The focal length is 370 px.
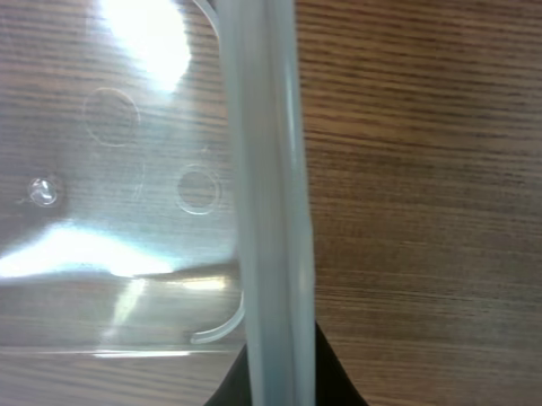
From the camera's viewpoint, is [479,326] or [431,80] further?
[479,326]

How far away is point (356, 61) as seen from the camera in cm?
12.4

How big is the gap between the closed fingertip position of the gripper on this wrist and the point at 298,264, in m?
0.058

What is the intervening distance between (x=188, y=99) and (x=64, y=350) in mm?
134

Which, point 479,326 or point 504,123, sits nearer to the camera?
point 504,123

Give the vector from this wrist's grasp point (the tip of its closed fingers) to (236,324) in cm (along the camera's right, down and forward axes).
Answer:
(-2.0, 2.0, 7.0)

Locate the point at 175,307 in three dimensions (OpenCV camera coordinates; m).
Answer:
(-0.042, 0.046, 0.164)

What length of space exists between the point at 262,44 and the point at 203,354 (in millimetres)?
137

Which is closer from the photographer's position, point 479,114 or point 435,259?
point 479,114

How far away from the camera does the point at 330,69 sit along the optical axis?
0.126 m

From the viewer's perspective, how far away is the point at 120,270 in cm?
15.9

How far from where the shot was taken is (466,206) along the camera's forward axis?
13.9cm

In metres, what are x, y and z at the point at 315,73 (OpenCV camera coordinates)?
(0.016, -0.045, 0.126)

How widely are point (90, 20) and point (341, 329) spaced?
155 millimetres

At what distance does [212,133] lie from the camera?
135mm

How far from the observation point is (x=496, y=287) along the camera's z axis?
5.92 inches

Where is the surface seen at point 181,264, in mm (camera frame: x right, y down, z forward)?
(-37, 26, 156)

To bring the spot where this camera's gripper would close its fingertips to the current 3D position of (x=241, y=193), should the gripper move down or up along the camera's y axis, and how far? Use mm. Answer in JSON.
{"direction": "up", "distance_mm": 38}

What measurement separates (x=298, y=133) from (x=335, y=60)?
28 mm

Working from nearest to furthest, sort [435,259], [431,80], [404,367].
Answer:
[431,80], [435,259], [404,367]

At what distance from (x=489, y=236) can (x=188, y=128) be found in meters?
0.125

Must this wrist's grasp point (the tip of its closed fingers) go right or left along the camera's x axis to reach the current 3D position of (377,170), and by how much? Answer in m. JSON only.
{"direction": "right", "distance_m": 0.036}

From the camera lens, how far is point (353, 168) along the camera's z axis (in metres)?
0.137

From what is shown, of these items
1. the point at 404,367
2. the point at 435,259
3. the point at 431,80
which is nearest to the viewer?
the point at 431,80

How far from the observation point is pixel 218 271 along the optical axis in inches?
6.12

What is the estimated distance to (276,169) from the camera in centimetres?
13.8

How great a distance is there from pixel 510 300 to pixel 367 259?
0.067 m
